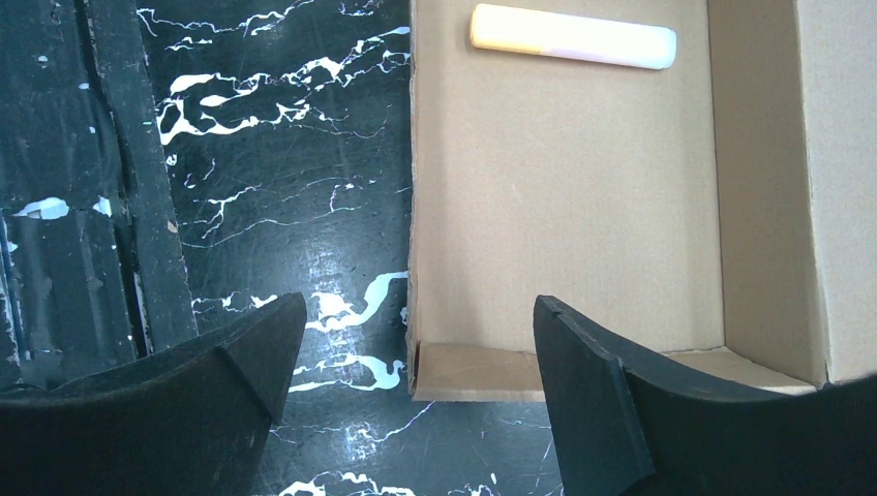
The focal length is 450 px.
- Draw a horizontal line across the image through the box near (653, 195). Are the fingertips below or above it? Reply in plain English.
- The fingertips appear below the box near (653, 195) in the image.
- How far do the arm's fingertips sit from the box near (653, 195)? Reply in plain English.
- Around 18.2 cm, I'd say.
